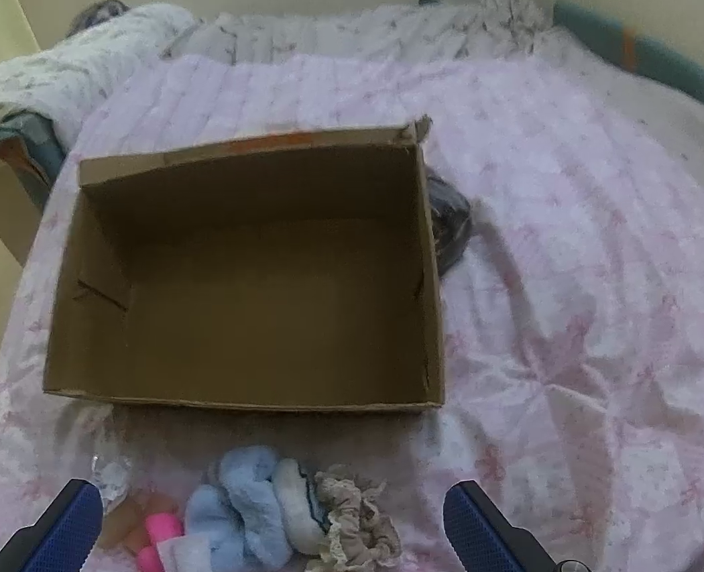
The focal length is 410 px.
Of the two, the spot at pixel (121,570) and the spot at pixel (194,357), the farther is the spot at pixel (194,357).
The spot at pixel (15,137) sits forty-four centimetres from the camera.
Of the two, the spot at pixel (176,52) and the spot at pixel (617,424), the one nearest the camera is the spot at pixel (617,424).
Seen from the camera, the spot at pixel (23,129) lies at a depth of forty-five centimetres.
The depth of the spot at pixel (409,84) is seventy-four centimetres.
